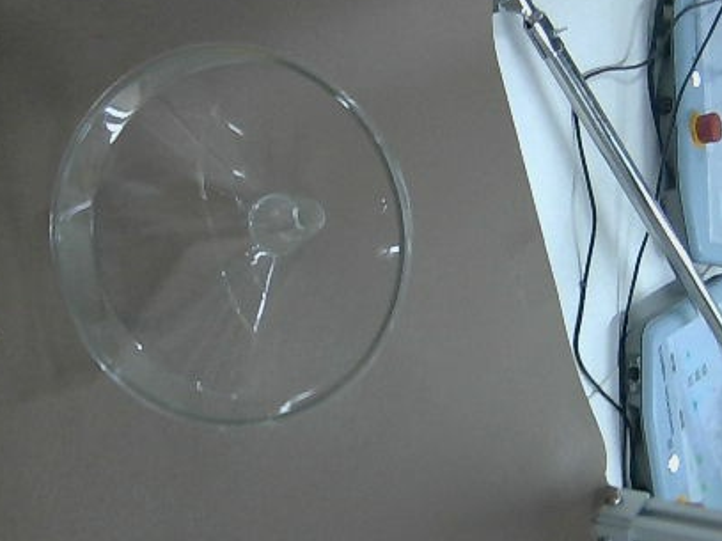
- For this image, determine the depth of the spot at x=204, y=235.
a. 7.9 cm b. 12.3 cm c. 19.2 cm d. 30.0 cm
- d.
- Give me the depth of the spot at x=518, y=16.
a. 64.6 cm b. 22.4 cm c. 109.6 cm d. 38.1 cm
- a.
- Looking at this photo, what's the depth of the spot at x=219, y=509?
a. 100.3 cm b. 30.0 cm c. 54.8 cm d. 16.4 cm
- b.
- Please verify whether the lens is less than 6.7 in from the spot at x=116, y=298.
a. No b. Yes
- a.
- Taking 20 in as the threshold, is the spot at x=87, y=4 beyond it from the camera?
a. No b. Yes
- a.
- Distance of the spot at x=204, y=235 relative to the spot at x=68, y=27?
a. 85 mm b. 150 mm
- a.
